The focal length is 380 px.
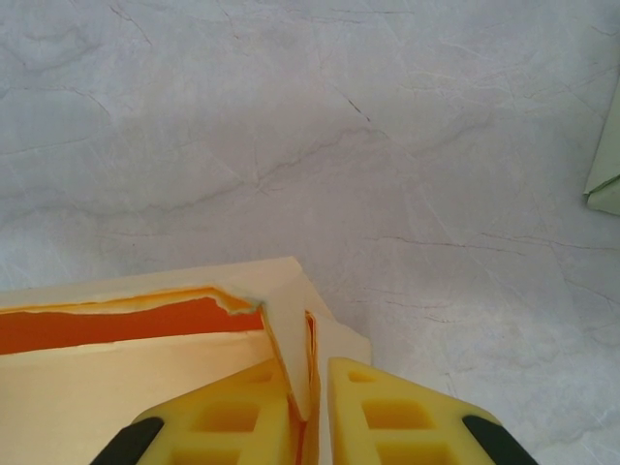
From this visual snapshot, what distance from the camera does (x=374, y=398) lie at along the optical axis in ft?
0.229

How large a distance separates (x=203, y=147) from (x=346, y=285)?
117 mm

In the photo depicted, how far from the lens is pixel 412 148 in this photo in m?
0.196

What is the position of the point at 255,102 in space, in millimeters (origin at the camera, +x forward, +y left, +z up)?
(223, 29, 77)

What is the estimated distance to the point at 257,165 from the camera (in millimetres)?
216

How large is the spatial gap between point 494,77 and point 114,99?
0.230 metres

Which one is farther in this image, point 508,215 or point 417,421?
point 508,215

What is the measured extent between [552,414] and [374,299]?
8.9cm

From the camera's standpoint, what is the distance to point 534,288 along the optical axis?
0.171m

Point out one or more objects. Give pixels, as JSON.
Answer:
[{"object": "box", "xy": [145, 368]}]

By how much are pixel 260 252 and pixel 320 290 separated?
0.039 metres

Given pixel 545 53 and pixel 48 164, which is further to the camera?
pixel 48 164

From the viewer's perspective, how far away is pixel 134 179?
0.235 m

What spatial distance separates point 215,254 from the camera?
0.213 meters

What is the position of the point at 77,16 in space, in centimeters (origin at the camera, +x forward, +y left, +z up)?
(27.1, 16.4, 15.6)

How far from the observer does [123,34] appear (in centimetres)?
25.8

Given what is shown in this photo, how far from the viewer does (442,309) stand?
0.179 m

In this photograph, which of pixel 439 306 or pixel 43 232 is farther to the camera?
pixel 43 232
